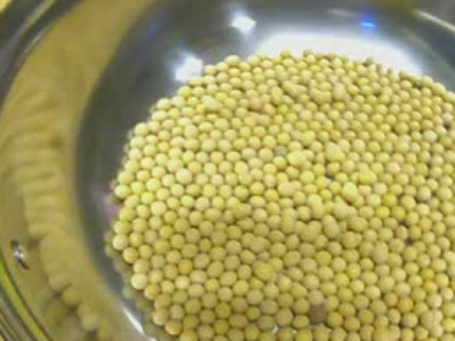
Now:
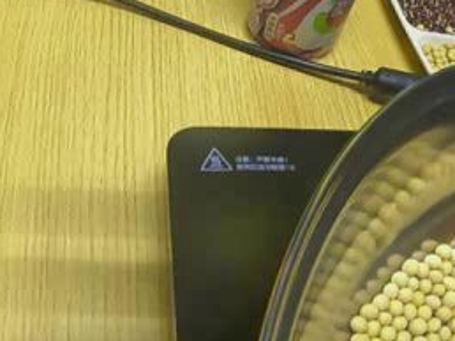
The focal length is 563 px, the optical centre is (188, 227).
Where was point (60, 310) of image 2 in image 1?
hidden
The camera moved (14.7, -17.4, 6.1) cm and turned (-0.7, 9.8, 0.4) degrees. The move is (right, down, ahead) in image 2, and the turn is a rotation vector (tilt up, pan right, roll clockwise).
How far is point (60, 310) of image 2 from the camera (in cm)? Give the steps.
Match in image 1: hidden, so can't triangulate
Estimated depth ≈ 24.6 cm
